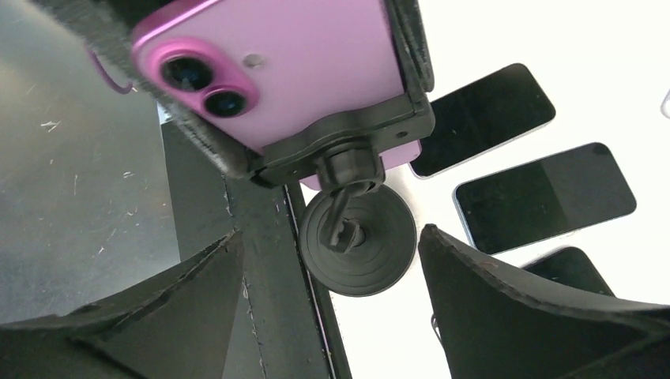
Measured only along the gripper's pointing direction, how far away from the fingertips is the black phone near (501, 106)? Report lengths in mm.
198 millimetres.
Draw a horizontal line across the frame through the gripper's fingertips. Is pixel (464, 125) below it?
No.
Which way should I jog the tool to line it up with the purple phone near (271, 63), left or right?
Left.
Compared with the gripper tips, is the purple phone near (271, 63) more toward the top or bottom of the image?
Top.
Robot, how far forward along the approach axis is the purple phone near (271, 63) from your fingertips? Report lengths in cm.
1.7 centimetres.
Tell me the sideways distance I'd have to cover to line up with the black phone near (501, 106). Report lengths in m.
Right 0.165 metres.
